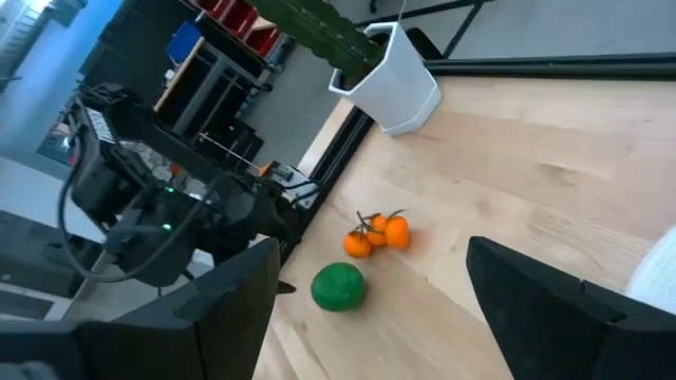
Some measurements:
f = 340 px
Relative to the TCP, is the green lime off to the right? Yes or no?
no
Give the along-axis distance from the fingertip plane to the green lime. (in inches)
11.5 inches
